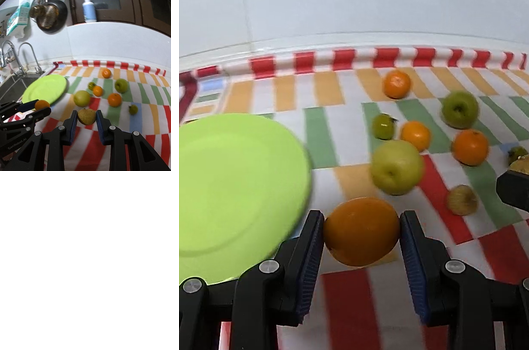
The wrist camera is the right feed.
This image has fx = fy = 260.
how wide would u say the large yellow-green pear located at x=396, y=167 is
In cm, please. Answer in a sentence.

For the large yellow-green pear located at x=396, y=167, the width is 4.8 centimetres.

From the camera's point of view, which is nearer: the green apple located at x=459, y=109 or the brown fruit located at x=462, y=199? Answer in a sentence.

When the green apple located at x=459, y=109 and the brown fruit located at x=462, y=199 are compared by distance to the camera, the closer is the brown fruit.

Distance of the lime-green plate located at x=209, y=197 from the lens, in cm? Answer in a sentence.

The lime-green plate located at x=209, y=197 appears at a camera distance of 22.1 centimetres.

